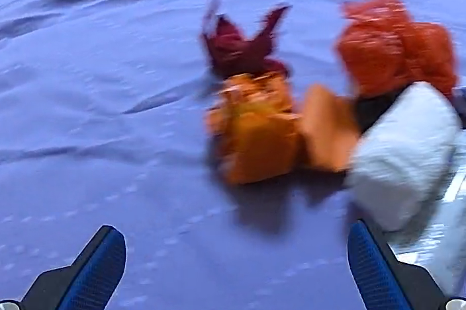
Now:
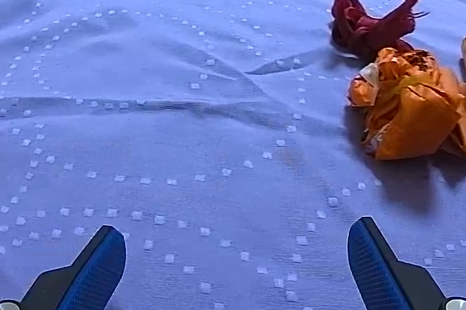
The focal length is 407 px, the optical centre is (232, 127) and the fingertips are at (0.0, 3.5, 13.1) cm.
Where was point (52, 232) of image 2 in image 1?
out of view
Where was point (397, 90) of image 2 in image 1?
[237, 118]
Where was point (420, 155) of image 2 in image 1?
[274, 176]
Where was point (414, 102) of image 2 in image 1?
[247, 129]
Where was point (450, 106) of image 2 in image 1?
[284, 129]
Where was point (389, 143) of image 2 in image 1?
[238, 168]
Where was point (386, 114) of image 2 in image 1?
[233, 141]
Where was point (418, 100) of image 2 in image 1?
[250, 126]
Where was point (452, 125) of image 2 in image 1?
[293, 147]
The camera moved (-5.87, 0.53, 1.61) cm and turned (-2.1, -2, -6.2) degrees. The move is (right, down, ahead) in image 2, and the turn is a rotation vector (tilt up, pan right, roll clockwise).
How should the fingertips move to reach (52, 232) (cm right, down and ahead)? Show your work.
In image 1: out of view, so can't triangulate
Depth ≈ 13.9 cm
Right of the camera ≈ -6.8 cm
Down from the camera ≈ 4.0 cm
From the fingertips = (right, down, depth) − fingertips = (-6.8, 4.0, 13.9) − (0.0, 3.5, 13.1) = (-6.8, 0.5, 0.8) cm
If I closed now, would that point be between the fingertips? no
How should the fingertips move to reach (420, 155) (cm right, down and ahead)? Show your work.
In image 1: (274, 176)
Lens distortion: too large to triangulate
Depth ≈ 15.7 cm
Right of the camera ≈ 7.9 cm
Down from the camera ≈ 1.1 cm
From the fingertips = (right, down, depth) − fingertips = (7.9, 1.1, 15.7) − (0.0, 3.5, 13.1) = (7.9, -2.4, 2.6) cm
If I closed now, would that point be between the fingertips? no
